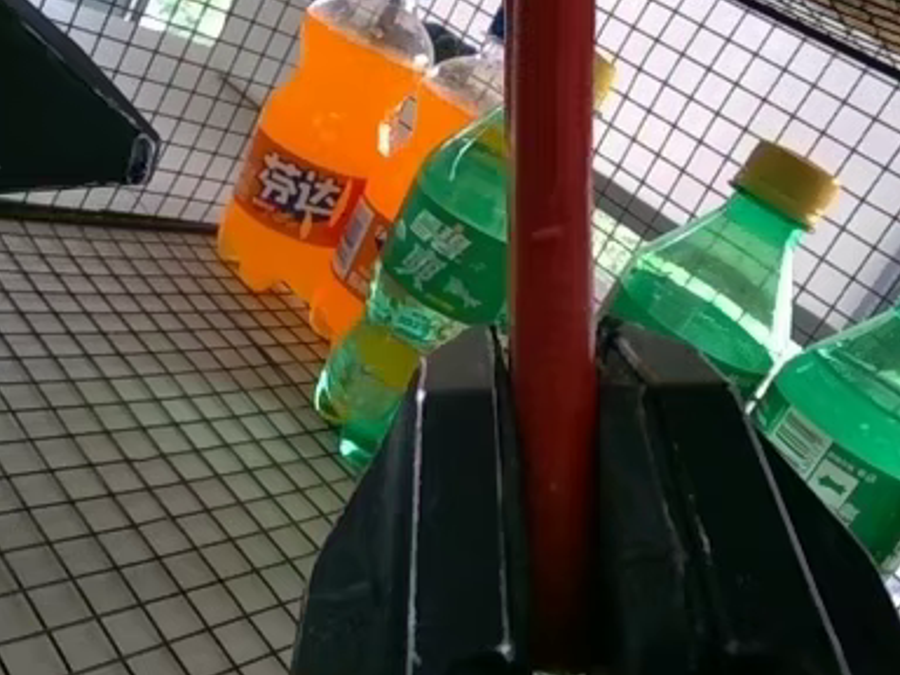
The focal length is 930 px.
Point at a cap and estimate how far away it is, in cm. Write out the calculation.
Pixel: (774, 174)
Edges: (748, 159), (829, 207)
Size in pixels = sqrt((829 - 748)^2 + (207 - 159)^2) = 94 px
True size ≈ 2.8 cm
Distance = focal length * true size / size in pixels = 930 * 2.8 / 94 = 27.7 cm
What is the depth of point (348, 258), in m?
0.35
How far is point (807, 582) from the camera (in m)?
0.06
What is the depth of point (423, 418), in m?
0.07
